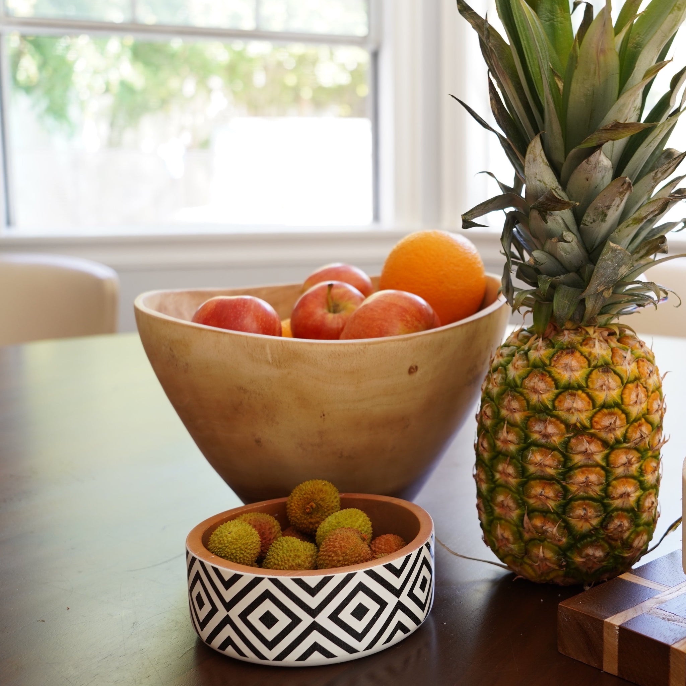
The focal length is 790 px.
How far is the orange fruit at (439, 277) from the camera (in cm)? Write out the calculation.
Edges: (380, 277), (486, 277)
True size ≈ 11.1 cm
Size in the image = 486 − 380 = 106 px
Depth = focal length × true size ÷ size in the image = 790 × 11.1 ÷ 106 = 82.7 cm
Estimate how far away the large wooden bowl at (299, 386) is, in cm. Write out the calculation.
Edges: (139, 337), (508, 320)
True size ≈ 30.2 cm
Size in the image = √((508 − 139)² + (337 − 320)²) = 369 px
Depth = focal length × true size ÷ size in the image = 790 × 30.2 ÷ 369 = 64.7 cm
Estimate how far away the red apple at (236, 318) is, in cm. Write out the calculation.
Edges: (192, 317), (281, 329)
True size ≈ 8.1 cm
Size in the image = √((281 − 192)² + (329 − 317)²) = 90 px
Depth = focal length × true size ÷ size in the image = 790 × 8.1 ÷ 90 = 71.1 cm
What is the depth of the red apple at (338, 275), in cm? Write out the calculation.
Edges: (304, 281), (373, 287)
True size ≈ 8.0 cm
Size in the image = √((373 − 304)² + (287 − 281)²) = 69 px
Depth = focal length × true size ÷ size in the image = 790 × 8.0 ÷ 69 = 91.6 cm
